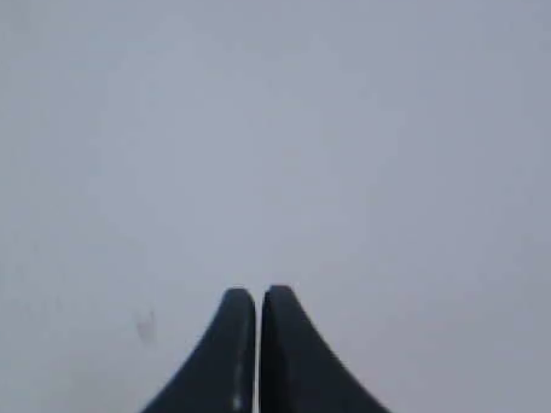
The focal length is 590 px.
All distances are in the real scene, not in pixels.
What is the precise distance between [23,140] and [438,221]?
262 millimetres

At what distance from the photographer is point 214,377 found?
8.4 cm

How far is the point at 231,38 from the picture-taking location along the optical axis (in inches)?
14.79

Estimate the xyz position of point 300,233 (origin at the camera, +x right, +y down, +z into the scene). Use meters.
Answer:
(0.015, 0.017, 0.370)

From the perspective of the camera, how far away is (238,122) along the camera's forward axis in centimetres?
37.2

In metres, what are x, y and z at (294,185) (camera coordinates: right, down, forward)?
(0.012, -0.013, 0.371)

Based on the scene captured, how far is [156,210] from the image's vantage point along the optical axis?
0.367 m

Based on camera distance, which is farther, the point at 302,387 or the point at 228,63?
the point at 228,63

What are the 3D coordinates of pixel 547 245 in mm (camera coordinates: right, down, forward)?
(167, 24, 376)

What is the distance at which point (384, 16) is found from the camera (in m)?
0.381

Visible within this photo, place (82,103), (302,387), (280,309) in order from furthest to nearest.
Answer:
(82,103) → (280,309) → (302,387)

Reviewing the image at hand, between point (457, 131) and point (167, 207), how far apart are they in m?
0.188

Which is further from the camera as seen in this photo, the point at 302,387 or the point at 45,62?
the point at 45,62

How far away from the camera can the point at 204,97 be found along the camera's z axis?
1.221 feet

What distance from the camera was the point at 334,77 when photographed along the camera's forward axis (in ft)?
1.236

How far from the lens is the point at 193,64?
37.3 centimetres

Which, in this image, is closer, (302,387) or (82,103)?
(302,387)

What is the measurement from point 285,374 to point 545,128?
34.7 cm

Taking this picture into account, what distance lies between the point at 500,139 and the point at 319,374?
329 millimetres

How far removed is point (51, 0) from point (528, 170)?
32.1cm

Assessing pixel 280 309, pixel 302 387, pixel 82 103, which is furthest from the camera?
pixel 82 103

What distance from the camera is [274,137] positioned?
1.222 ft

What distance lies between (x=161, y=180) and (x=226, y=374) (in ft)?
0.962
